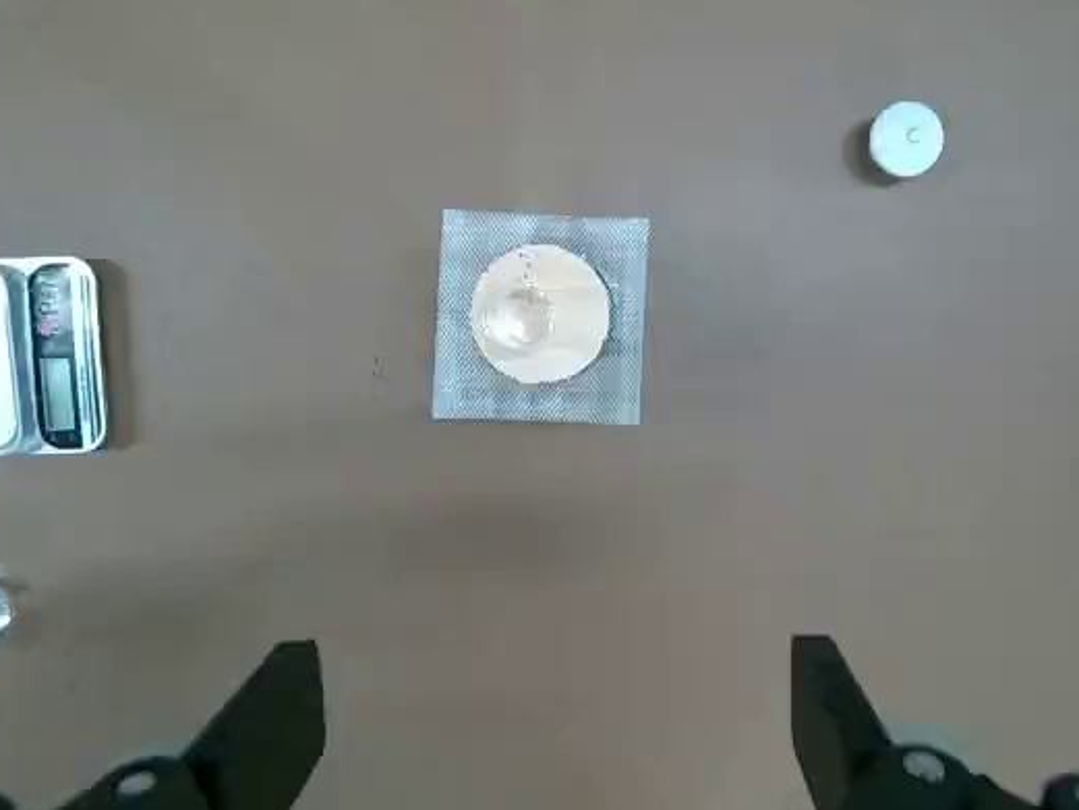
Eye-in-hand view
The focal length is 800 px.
1. Set the gripper width for the small white cap at pixel column 906, row 131: how wide is it? Tell me briefly.
It measures about 5.0 centimetres.
2. So how far away from us is the small white cap at pixel column 906, row 131 in this picture? Tell me briefly.
Estimated at 56.1 centimetres.
